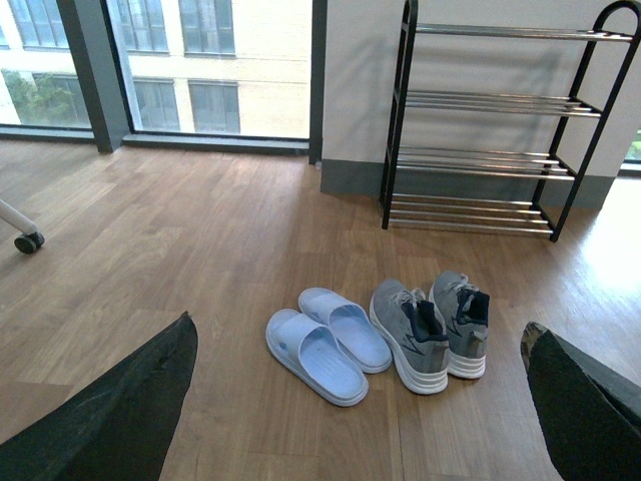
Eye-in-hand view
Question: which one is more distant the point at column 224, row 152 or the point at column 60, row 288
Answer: point at column 224, row 152

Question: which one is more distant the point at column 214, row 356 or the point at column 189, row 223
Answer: point at column 189, row 223

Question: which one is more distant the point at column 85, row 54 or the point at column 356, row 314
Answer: point at column 85, row 54

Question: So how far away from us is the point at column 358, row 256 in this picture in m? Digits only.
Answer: 1.035

